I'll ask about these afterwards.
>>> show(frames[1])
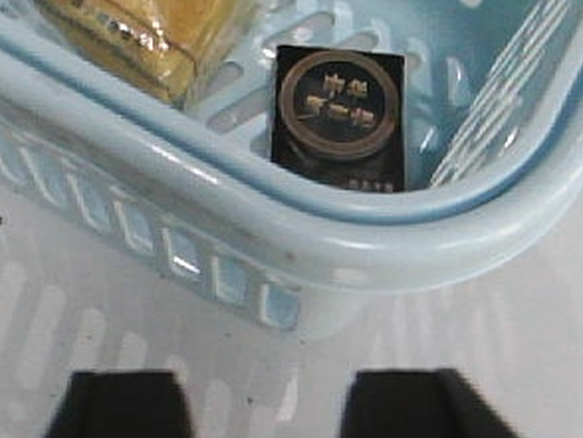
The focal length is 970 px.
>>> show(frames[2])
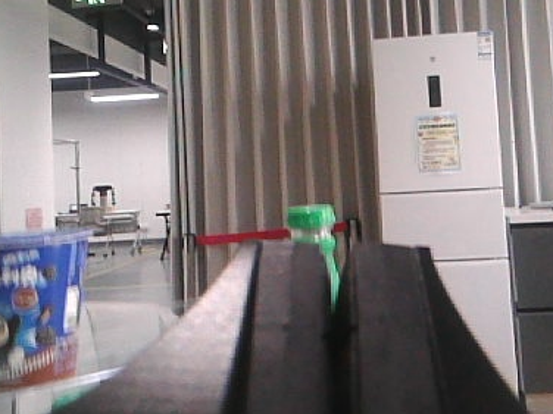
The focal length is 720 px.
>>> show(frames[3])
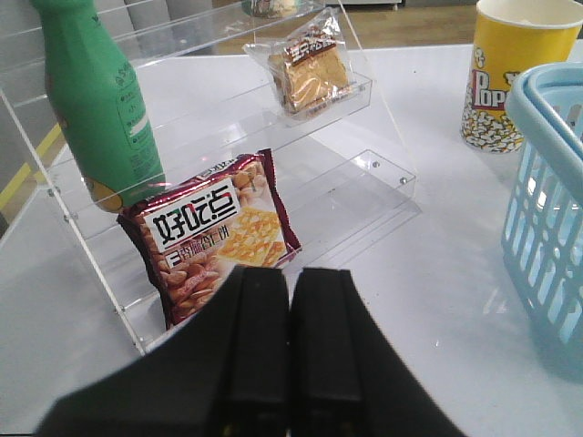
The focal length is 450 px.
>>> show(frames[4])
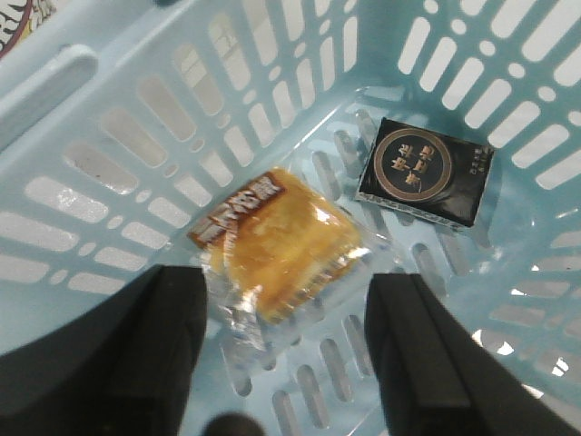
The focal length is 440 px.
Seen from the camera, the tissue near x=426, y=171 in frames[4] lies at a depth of 28.0cm.
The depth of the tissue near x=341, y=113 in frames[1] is 39.6cm.
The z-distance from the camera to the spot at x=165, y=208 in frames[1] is 22.5cm.
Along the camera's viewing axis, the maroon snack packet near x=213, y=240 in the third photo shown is 38.9cm out.
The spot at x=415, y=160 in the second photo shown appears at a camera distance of 342.1cm.
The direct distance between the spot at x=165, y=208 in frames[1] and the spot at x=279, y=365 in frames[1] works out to 17.6cm.
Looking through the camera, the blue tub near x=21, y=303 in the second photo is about 55.2cm away.
